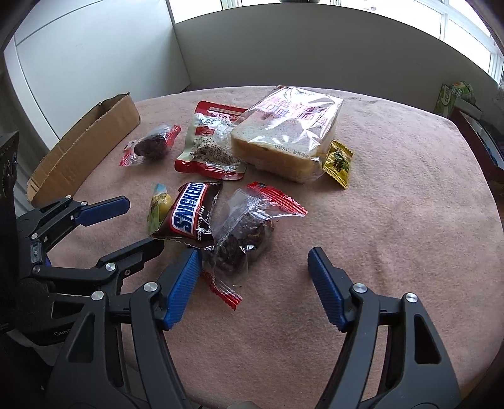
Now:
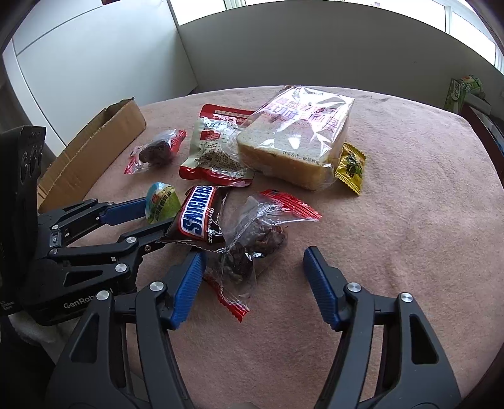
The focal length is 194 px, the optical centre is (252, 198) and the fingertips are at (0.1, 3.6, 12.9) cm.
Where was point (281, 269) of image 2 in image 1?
[272, 255]
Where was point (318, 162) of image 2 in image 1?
[307, 155]
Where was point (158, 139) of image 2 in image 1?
[153, 133]
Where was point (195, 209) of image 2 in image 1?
[186, 206]
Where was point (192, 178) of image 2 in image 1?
[186, 171]
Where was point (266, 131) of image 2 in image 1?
[258, 127]
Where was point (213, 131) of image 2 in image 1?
[208, 127]
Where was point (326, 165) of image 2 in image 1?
[315, 158]
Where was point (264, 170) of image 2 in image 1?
[256, 163]
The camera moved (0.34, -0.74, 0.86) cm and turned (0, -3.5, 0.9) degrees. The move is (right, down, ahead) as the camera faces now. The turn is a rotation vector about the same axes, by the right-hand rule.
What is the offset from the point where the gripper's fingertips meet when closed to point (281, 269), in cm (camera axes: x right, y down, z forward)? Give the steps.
Same point in image 1: (272, 255)
Lens distortion: too large to triangulate
Estimated depth: about 11.9 cm
Right of the camera: about 1.9 cm
Down from the camera: about 4.6 cm
Offset = (right, down, depth) - fingertips = (1.9, 4.6, 11.9) - (0.1, 3.6, 12.9) = (1.8, 1.0, -1.0) cm
Between the fingers? yes
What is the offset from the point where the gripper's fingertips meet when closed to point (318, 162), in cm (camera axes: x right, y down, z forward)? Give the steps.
Same point in image 1: (307, 155)
Lens distortion: small
Without the rotation = (307, 155) rotated by (0, 3.5, -0.9) degrees = (319, 153)
Parallax in y = 153 - 162 = -9 px, too small to triangulate
Estimated depth: about 12.7 cm
Right of the camera: about 4.5 cm
Down from the camera: about -2.5 cm
Offset = (right, down, depth) - fingertips = (4.5, -2.5, 12.7) - (0.1, 3.6, 12.9) = (4.4, -6.1, -0.2) cm
Between the fingers? no
